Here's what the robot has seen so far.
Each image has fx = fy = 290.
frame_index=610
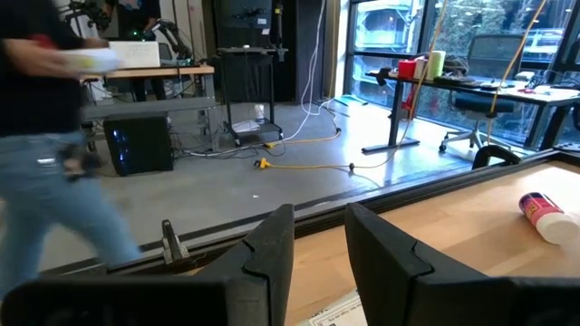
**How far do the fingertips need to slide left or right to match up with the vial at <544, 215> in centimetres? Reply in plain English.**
Around 33.4 centimeters to the right.

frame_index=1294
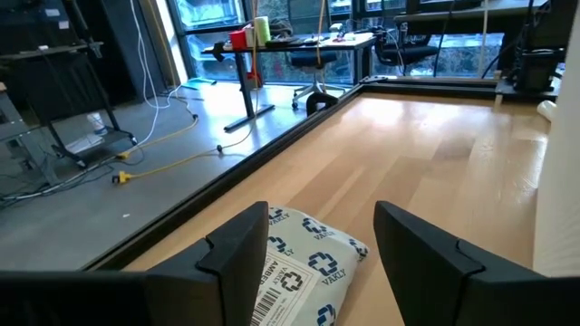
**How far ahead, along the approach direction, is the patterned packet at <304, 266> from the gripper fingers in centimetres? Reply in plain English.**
Roughly 10.9 centimeters ahead of the tips.

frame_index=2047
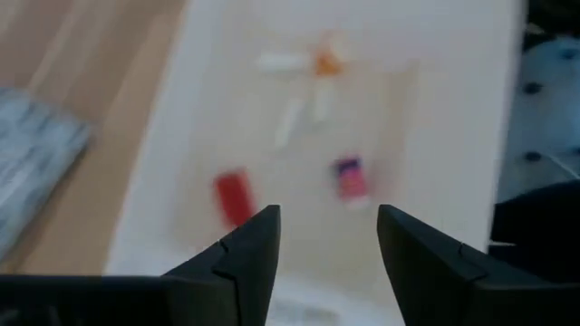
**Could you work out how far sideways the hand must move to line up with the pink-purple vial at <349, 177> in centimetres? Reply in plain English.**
Close to 8.1 centimeters to the right.

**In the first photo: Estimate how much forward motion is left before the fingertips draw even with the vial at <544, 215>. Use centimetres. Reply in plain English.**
That'd be 25.5 centimeters.

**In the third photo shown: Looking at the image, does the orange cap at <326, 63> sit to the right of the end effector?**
yes

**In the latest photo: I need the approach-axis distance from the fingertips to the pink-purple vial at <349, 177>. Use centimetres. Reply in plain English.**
34.8 centimeters from the fingertips.

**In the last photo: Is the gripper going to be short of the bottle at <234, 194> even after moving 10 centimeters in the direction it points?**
yes

